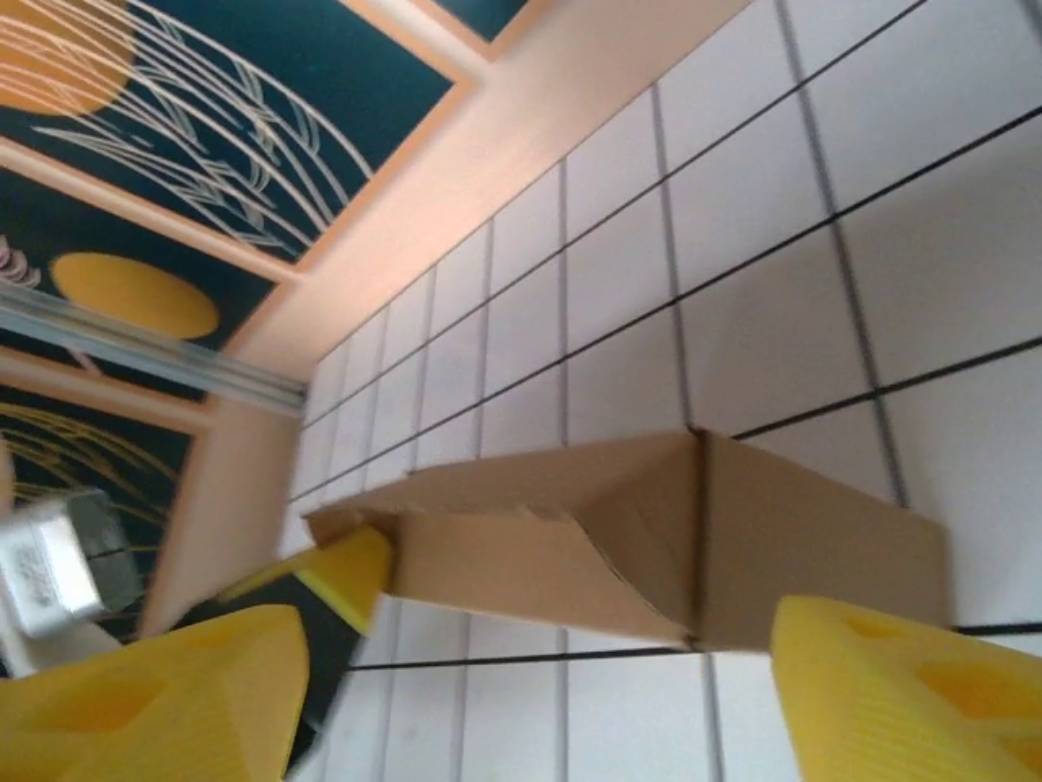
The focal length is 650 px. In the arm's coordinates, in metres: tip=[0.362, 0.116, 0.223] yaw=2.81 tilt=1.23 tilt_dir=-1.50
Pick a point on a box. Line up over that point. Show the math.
Box: pixel (674, 538)
Spot straight below the gripper: (1023, 732)
Error right in the picture: about -0.013 m
Error up in the picture: about 0.031 m
Picture right, in the arm's axes = (cos(yaw), sin(yaw)) = (cos(2.81), sin(2.81)) = (-0.946, 0.326)
Picture up, in the arm's axes = (-sin(yaw), cos(yaw)) = (-0.326, -0.946)
Move = error right * picture right + error up * picture up = -0.013 * (-0.946, 0.326) + 0.031 * (-0.326, -0.946) = (0.002, -0.034) m
Goal = tip + move = (0.362, 0.116) + (0.002, -0.034) = (0.364, 0.082) m
Distance to move = sqrt(0.002^2 + (-0.034)^2) = 0.034 m
Already lined up (within 0.02 m)? 0.034 >= 0.02, so no
